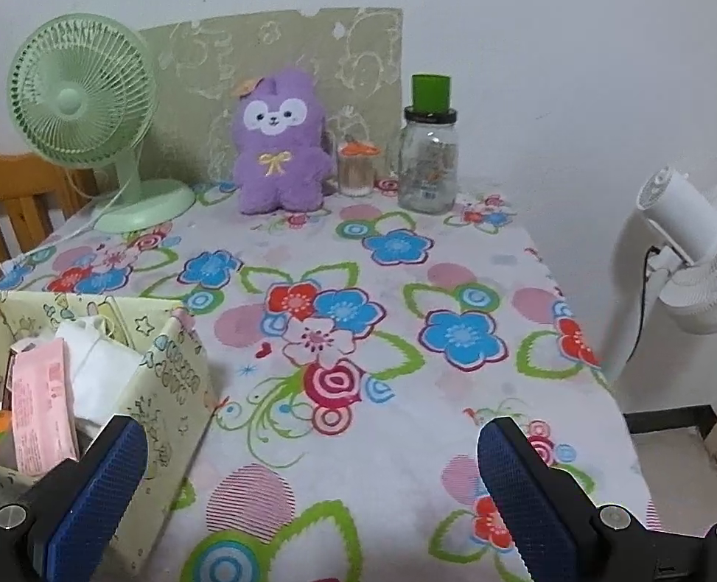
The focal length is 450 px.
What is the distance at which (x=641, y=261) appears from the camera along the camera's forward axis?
80.3 centimetres

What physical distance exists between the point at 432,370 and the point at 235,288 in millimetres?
225

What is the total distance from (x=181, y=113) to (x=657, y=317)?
1078mm

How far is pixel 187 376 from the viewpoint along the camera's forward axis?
0.884 feet

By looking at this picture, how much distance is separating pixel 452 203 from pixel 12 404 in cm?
56.9

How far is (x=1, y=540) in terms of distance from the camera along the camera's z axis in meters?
0.05

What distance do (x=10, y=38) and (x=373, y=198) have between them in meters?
0.75

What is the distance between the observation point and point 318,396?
1.110 feet

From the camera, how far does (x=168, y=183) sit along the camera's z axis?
678 mm

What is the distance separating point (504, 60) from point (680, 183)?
0.33 metres

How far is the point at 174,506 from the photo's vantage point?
0.822 ft

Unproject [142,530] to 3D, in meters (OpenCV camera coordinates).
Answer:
(-0.117, 0.134, 0.207)

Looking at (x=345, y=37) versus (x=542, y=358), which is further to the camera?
(x=345, y=37)

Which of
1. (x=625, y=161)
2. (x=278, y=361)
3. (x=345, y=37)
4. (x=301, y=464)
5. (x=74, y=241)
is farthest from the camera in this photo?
(x=625, y=161)

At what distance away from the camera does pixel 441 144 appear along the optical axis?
0.57 meters

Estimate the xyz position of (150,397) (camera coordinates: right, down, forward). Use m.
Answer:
(-0.111, 0.058, 0.222)

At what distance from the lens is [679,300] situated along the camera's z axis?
609 millimetres

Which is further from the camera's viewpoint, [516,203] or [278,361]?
[516,203]

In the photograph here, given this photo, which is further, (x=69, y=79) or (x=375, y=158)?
(x=375, y=158)

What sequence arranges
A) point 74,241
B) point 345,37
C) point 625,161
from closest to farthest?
point 74,241, point 345,37, point 625,161

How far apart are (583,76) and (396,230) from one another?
43.4 centimetres

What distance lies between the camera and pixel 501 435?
10.8 centimetres

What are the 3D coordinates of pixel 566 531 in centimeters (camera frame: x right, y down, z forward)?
(4.1, 4.5, 7.2)
